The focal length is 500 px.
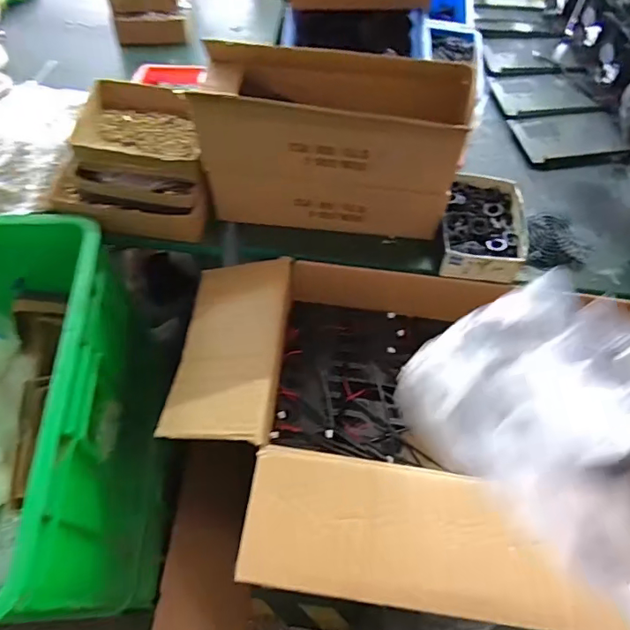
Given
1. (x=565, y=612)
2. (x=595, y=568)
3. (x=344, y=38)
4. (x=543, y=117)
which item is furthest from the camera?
(x=543, y=117)

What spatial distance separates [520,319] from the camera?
0.419 m

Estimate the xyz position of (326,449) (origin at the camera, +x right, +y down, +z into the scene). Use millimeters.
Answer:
(16, 184, 679)

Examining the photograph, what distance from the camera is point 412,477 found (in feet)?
1.889

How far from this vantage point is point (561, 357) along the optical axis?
36.7 cm

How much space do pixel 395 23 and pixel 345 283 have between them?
0.410m

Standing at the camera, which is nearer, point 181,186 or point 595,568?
point 595,568

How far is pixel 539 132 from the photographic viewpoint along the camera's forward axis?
839 mm

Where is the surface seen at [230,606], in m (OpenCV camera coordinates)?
(-0.177, 0.613, 1.047)

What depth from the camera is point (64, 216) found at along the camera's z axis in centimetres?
68.0

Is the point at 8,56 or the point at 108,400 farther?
the point at 8,56

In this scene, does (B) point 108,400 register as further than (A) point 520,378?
Yes

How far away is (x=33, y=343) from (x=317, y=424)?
51.0 cm

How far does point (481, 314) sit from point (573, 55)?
2.727ft

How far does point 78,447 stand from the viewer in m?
0.585

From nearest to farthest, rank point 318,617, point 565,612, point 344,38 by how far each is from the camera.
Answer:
point 565,612, point 344,38, point 318,617

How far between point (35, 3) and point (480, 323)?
3.685ft

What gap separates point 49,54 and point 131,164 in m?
0.479

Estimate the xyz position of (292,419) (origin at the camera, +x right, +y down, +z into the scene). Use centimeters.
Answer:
(-3.2, 14.7, 70.2)

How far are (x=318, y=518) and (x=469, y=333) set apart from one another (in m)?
0.274

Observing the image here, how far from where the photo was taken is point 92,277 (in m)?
0.638

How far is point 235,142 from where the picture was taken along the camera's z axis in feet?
2.028

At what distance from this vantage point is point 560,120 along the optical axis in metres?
0.855
